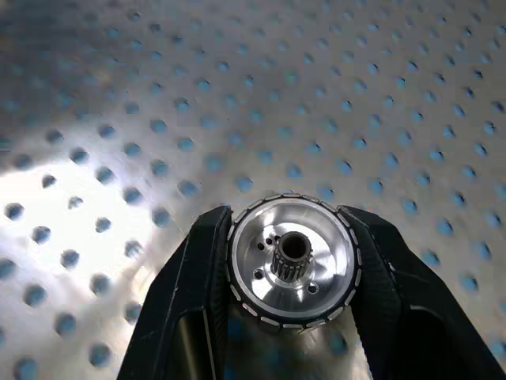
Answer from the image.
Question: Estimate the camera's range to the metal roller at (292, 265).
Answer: 8.0 cm

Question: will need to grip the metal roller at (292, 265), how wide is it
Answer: 3.4 cm

